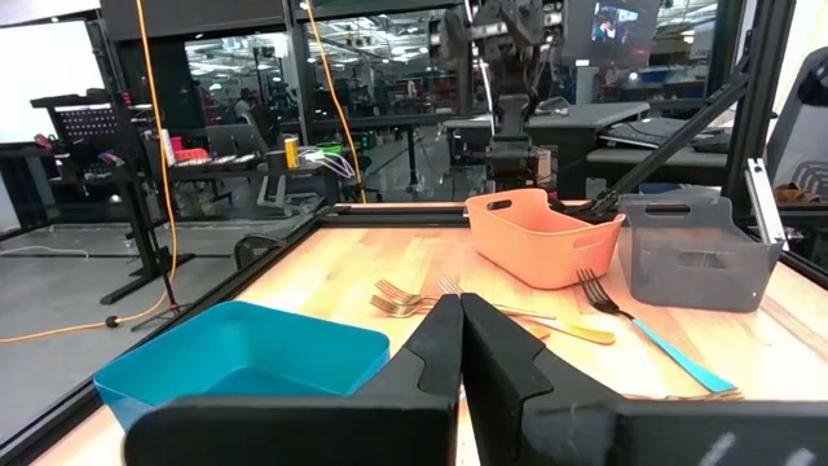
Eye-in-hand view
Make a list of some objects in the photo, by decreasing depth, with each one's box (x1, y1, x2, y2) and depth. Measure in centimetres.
- office chair: [242, 105, 283, 150]; 313.7 cm
- office chair: [256, 175, 323, 217]; 310.8 cm
- computer monitor: [561, 0, 660, 69]; 108.3 cm
- office chair: [233, 233, 285, 271]; 66.8 cm
- fork with blue handle: [577, 269, 737, 394]; 48.6 cm
- gray plastic basket: [620, 194, 783, 312]; 46.5 cm
- teal plastic bin: [93, 302, 389, 430]; 39.4 cm

